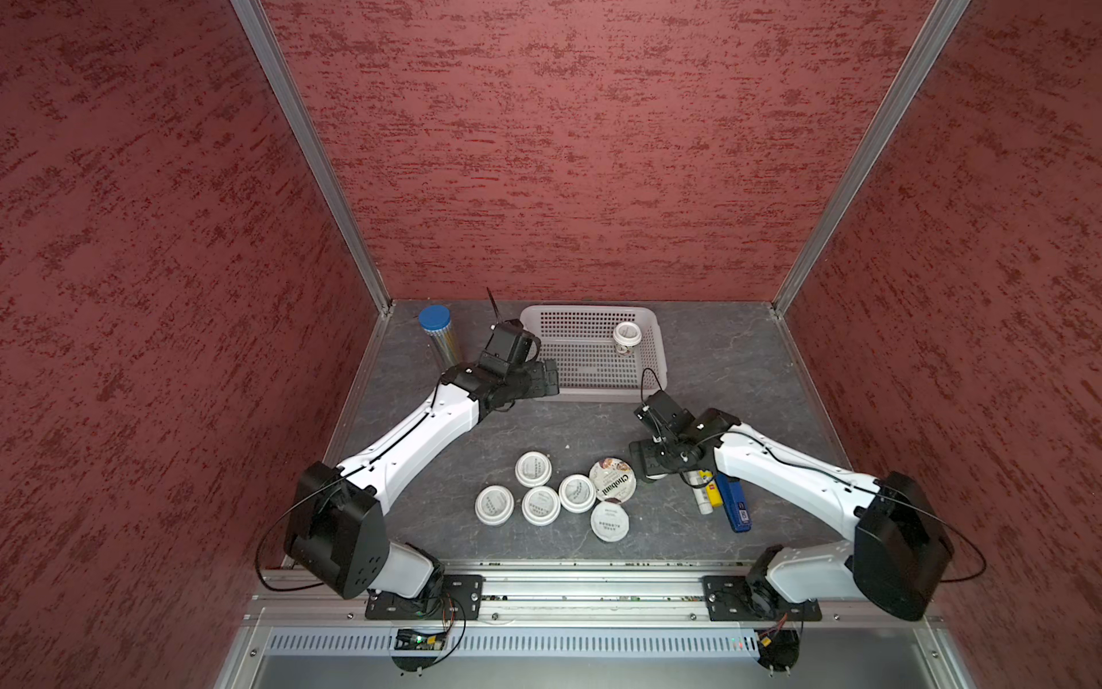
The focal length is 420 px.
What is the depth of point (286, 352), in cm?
83.7
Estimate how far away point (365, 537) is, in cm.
42.1
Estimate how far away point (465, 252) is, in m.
1.13
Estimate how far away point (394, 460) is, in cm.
46.7
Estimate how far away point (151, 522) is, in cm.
56.7
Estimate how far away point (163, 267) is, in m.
0.58
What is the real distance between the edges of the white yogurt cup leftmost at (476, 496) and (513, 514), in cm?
8.1
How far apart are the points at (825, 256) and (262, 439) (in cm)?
133.6
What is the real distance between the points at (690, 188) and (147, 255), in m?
0.99
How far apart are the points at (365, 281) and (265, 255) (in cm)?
39.3
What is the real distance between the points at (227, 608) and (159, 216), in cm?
63.4
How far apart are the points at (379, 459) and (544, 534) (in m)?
0.47
